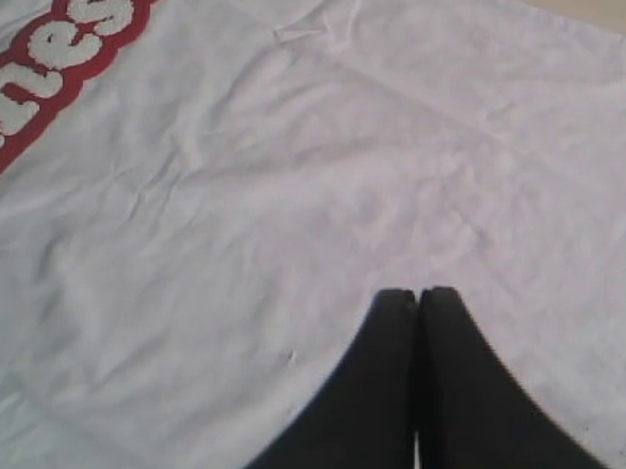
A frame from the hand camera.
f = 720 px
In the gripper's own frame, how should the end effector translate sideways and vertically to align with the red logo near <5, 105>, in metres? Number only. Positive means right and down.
-0.246, 0.059
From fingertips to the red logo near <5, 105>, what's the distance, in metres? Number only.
0.411
